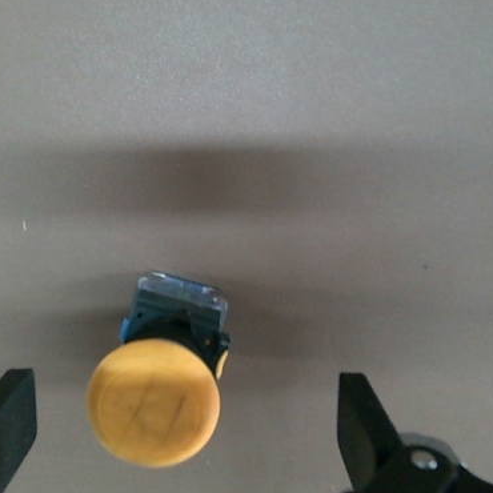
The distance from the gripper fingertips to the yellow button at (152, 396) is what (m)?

0.02 m

